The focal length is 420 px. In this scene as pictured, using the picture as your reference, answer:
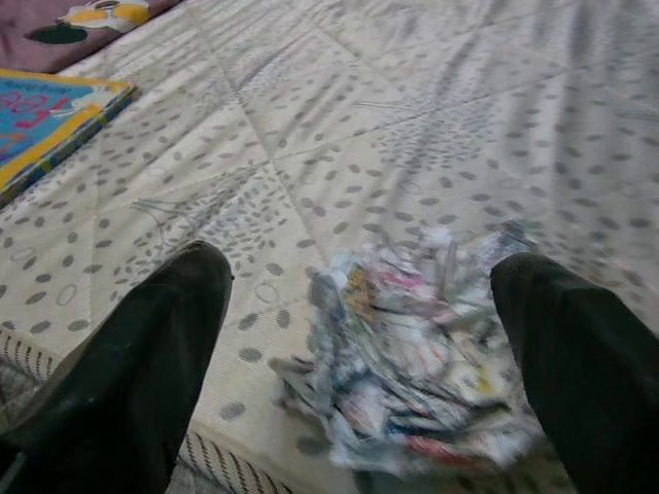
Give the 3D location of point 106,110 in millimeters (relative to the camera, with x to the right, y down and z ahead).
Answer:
(-165, -99, 309)

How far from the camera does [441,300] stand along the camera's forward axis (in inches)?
5.19

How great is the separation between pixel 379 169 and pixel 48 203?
0.190m

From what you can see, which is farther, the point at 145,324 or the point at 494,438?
the point at 494,438

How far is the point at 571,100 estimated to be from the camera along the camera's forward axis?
24.0cm

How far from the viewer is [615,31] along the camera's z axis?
297mm

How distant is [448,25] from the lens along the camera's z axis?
343 millimetres

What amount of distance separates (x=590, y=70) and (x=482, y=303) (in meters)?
0.219

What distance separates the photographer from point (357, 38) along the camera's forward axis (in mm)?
351

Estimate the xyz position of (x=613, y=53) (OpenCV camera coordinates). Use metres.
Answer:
(0.186, -0.126, 0.275)

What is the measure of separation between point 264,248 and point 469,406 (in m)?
0.110

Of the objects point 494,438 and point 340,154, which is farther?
point 340,154

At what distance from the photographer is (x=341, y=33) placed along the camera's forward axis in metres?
0.364

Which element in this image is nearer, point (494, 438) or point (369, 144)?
point (494, 438)

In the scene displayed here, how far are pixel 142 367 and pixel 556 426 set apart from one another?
7.2 centimetres

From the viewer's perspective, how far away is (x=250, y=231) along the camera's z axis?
0.198 meters

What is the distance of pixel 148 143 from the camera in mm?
273
